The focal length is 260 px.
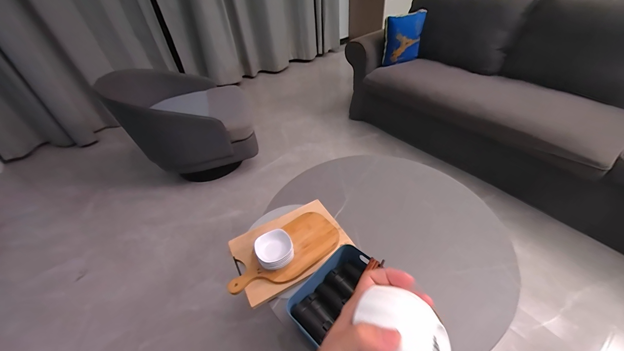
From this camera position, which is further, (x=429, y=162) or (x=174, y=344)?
(x=429, y=162)

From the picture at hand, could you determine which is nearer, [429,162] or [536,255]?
[536,255]

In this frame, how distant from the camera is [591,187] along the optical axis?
114.8cm

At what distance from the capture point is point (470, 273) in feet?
2.386

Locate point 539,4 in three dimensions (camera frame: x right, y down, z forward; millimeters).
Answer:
(1229, -922, 1422)

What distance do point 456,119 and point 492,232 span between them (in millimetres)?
977

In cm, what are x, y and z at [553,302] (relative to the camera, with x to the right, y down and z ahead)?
(96.7, 50.9, 105.1)

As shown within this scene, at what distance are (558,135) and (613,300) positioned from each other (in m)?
0.707

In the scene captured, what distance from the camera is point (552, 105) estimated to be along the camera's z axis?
133.1cm

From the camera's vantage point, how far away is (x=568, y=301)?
105.6 cm

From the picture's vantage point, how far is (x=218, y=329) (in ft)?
3.769

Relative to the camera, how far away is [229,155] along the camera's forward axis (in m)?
1.635

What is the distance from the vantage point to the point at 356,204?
0.940m

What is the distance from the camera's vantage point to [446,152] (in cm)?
173.6

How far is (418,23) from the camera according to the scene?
174.1cm

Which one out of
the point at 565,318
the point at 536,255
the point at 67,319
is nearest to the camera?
the point at 565,318

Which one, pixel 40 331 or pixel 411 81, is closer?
pixel 40 331

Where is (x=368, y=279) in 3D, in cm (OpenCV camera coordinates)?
(5.3, 9.8, 24.7)

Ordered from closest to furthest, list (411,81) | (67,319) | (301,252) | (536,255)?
1. (301,252)
2. (67,319)
3. (536,255)
4. (411,81)

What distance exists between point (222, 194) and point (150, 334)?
2.449ft

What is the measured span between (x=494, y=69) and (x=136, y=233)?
237.7 cm

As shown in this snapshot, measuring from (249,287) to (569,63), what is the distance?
1953mm

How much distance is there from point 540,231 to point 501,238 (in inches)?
33.23
